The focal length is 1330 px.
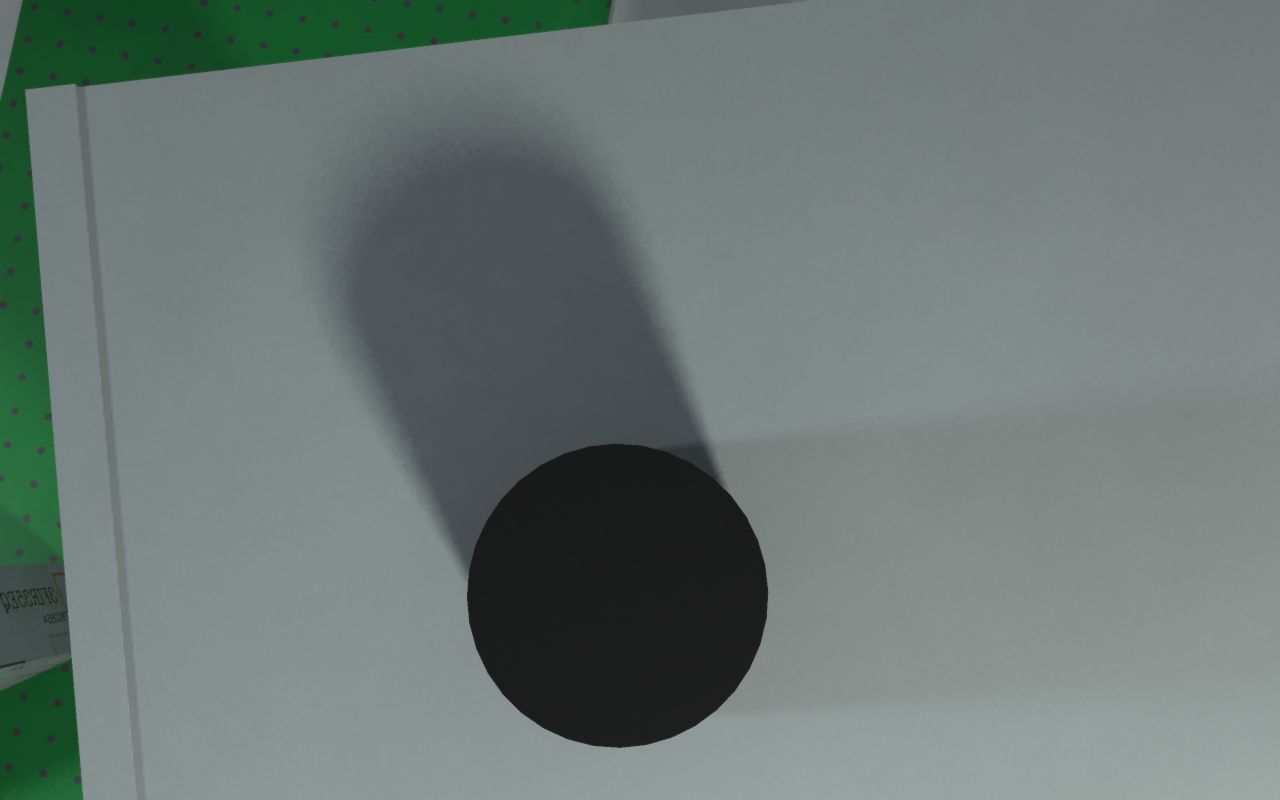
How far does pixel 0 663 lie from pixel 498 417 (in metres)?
0.314

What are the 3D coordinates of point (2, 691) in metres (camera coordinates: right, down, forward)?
(-0.262, 0.120, 0.548)

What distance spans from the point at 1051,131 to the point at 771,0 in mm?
357

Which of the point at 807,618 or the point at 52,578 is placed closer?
the point at 807,618

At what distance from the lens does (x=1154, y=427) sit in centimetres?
23.7

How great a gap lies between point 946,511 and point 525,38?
0.114m

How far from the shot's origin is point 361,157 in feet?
0.792

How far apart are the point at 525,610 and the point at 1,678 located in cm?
37.4

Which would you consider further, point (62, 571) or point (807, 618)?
point (62, 571)

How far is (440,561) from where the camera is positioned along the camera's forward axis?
23.5 centimetres

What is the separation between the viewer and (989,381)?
237 mm

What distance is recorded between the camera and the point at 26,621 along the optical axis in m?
0.496

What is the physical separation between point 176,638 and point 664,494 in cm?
9.3

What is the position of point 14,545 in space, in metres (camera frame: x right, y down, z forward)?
(-0.259, 0.060, 0.554)

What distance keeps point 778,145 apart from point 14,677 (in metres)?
0.414

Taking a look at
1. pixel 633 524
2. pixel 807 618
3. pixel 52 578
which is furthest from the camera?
pixel 52 578

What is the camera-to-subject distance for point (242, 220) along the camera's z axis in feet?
0.788

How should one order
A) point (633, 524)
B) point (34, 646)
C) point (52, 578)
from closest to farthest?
point (633, 524) < point (34, 646) < point (52, 578)

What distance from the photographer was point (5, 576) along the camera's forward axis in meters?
0.495

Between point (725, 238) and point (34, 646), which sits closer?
point (725, 238)

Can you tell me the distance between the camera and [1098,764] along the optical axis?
0.231 m

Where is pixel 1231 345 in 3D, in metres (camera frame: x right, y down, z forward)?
(0.105, -0.010, 0.238)

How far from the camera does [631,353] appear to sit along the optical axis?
238 millimetres
